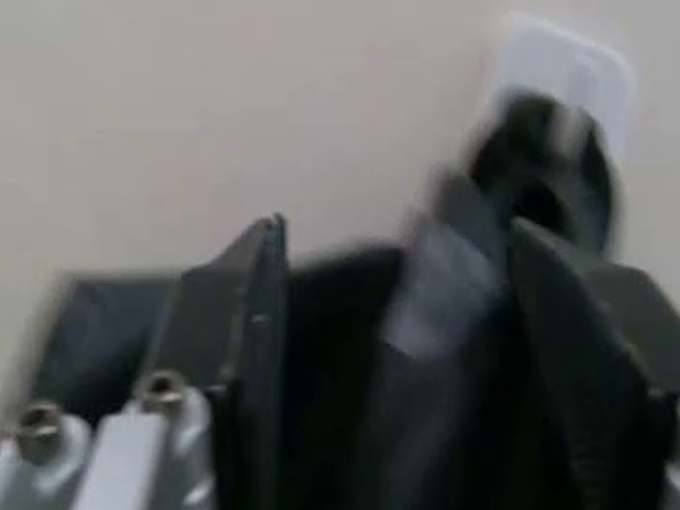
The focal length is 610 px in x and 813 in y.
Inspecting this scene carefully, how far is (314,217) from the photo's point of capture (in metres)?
0.24

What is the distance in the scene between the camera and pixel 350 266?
8.42 inches

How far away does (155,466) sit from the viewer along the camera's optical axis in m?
0.08

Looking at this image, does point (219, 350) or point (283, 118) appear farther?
point (283, 118)

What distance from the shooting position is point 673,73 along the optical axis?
0.24 metres

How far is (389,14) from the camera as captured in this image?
0.25 metres

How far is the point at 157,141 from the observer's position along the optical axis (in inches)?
9.60

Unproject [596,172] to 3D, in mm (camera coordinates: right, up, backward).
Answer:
(87, 21, -210)

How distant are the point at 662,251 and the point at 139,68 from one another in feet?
0.70

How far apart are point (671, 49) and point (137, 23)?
0.22m

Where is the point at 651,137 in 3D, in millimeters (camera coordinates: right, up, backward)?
(119, 34, -237)

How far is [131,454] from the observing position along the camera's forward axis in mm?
77

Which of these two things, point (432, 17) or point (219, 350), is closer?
point (219, 350)

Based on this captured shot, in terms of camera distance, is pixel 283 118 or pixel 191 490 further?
pixel 283 118

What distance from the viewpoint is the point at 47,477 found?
8.4 centimetres

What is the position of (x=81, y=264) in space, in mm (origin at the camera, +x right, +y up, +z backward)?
(-103, -3, -237)

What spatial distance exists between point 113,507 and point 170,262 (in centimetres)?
17.1

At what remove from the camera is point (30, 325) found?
0.23 metres

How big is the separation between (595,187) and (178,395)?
16.7cm

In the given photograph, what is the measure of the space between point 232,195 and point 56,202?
72 millimetres

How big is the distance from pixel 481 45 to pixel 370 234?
73 millimetres
